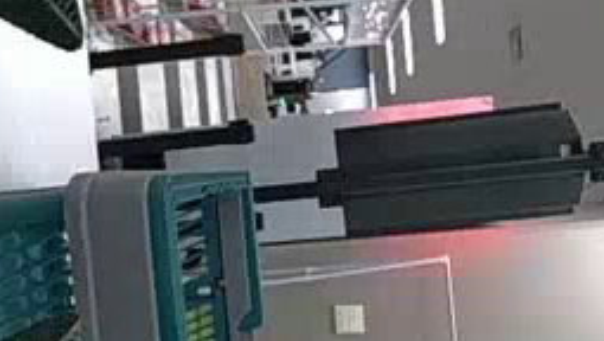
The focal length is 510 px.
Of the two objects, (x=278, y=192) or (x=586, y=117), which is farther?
(x=586, y=117)

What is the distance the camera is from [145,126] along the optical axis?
130.59 inches

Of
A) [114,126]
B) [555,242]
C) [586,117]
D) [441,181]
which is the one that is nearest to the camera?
[441,181]

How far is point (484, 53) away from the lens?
4771 mm

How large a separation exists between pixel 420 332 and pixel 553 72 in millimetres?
2226

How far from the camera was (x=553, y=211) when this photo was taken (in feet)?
5.242

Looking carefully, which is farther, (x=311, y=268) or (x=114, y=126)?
(x=114, y=126)

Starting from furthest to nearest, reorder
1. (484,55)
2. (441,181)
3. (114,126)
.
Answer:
(484,55)
(114,126)
(441,181)

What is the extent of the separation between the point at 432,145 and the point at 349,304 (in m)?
1.010

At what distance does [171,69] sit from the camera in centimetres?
407.0

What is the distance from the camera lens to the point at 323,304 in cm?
230.1

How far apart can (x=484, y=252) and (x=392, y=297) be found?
44.8cm

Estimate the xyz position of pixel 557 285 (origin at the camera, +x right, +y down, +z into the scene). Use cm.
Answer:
(110.5, 49.8, 223.4)

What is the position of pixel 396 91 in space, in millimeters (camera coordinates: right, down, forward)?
(1239, -1044, 6825)

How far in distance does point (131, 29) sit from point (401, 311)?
5.316 ft

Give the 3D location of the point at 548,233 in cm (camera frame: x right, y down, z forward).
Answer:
(106.4, 27.3, 224.0)

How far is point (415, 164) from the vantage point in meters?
1.519

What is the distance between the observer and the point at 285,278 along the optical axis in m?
2.253

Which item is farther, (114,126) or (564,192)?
(114,126)

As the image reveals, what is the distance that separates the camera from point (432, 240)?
227.7cm

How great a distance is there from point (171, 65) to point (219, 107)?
165.5cm

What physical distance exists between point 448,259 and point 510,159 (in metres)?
0.817

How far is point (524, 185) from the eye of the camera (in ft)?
5.078
